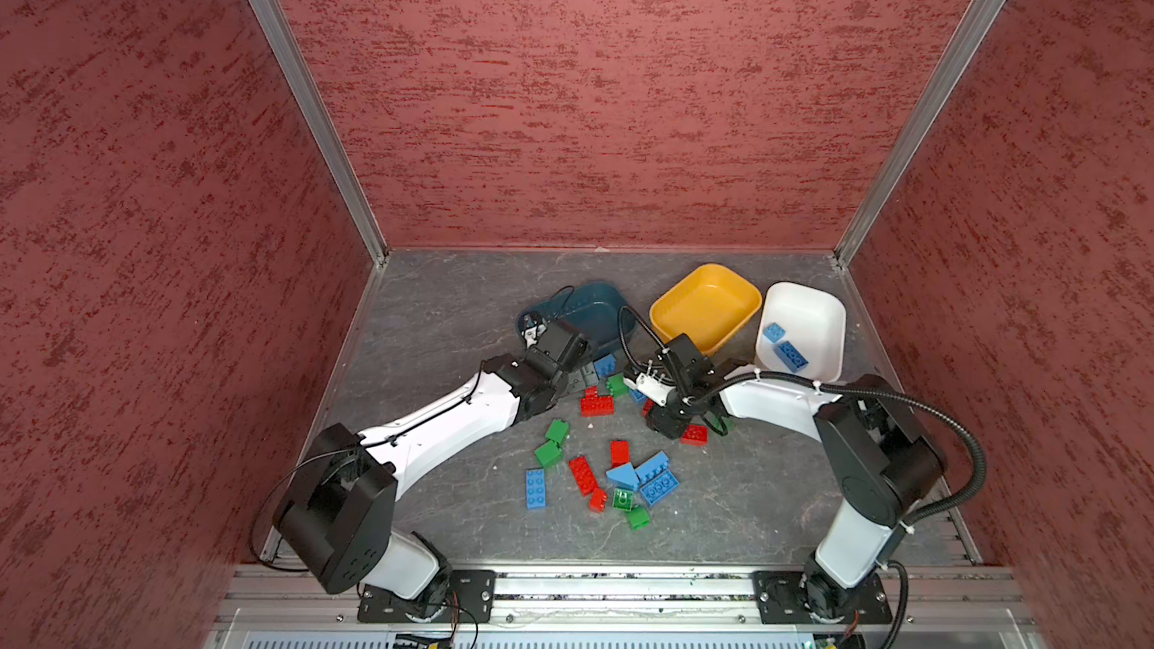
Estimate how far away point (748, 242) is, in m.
1.25
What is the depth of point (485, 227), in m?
1.22
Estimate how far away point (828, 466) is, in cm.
89.5
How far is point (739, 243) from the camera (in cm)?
125.3
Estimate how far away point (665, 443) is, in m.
0.92
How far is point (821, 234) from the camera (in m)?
1.23
